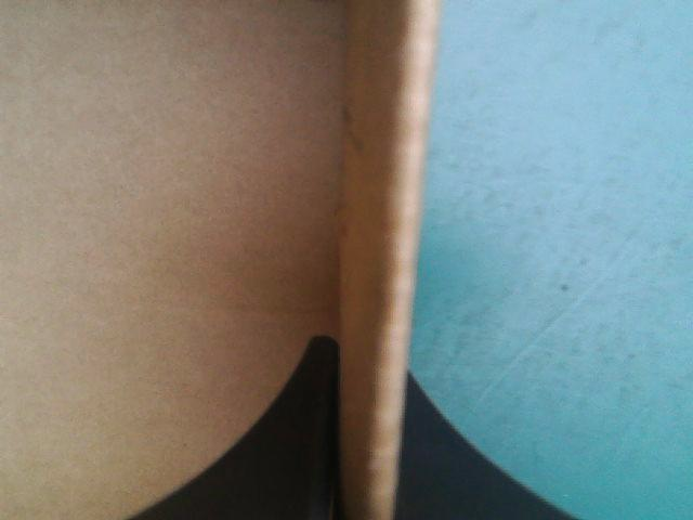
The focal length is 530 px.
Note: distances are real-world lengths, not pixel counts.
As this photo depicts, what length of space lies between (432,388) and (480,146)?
7.4cm

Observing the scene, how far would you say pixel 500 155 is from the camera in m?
0.149

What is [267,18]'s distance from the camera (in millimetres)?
128

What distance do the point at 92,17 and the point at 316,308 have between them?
3.54 inches

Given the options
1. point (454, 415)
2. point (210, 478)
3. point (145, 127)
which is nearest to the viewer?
point (210, 478)

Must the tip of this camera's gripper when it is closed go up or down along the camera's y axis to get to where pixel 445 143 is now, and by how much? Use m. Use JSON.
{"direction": "up", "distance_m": 0.057}

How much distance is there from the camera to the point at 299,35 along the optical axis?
0.129 metres

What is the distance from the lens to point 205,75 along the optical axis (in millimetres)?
131

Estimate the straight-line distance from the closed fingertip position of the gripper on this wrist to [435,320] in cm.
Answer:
4.5

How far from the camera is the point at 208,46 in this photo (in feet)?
0.424

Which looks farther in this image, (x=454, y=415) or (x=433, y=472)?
(x=454, y=415)

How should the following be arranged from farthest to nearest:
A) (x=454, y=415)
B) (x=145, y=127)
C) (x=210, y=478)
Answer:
(x=454, y=415) → (x=145, y=127) → (x=210, y=478)

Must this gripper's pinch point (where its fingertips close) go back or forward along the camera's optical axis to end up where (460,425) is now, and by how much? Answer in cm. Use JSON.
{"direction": "forward", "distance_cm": 4.4}

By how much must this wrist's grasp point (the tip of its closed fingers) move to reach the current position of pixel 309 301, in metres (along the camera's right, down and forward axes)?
(-0.011, -0.014, 0.022)

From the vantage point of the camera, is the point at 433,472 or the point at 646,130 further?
the point at 646,130

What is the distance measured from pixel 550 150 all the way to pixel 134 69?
11.0 cm

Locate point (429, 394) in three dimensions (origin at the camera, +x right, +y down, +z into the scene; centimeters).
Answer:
(2.6, 4.9, 16.4)

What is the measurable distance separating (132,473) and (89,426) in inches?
0.75

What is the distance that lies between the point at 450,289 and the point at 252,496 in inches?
4.08

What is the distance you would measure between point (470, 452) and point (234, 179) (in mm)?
88

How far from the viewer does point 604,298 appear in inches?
6.21

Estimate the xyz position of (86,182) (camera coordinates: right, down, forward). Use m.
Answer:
(-0.066, -0.013, 0.136)

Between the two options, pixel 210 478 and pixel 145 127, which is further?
pixel 145 127

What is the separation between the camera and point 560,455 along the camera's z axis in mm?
169

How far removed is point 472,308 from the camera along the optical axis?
0.158 metres

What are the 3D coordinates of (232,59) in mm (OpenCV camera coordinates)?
(-27, -43, 130)

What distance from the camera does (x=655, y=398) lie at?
0.541 feet
